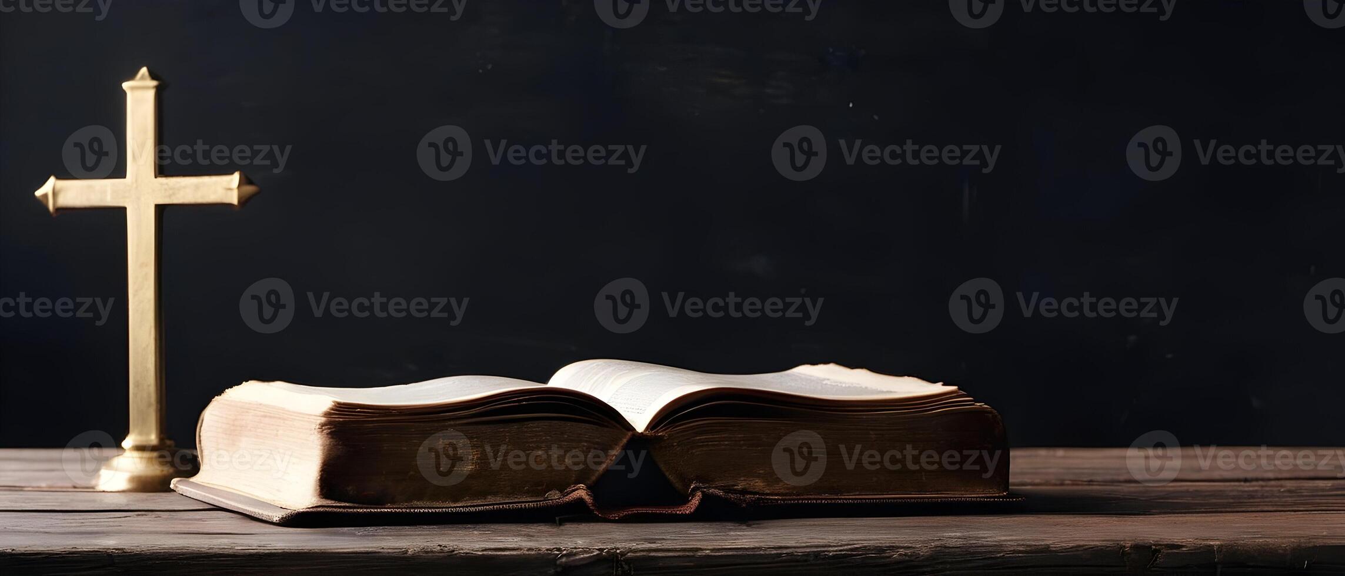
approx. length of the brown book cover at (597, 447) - 32.1 cm
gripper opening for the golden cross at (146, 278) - 9.5 cm
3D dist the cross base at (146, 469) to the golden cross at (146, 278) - 8.7 cm
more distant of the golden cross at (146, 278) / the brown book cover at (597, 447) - the golden cross
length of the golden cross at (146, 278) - 19.3 cm
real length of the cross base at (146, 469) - 4.6 cm
